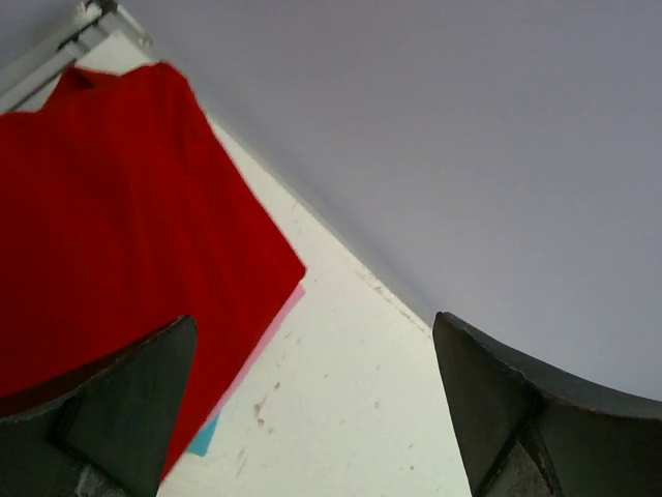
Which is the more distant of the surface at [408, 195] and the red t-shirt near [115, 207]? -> Probably the surface at [408, 195].
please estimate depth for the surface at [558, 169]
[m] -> About 0.376 meters from the camera.
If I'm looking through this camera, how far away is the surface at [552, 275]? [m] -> I'd say 0.500 meters.
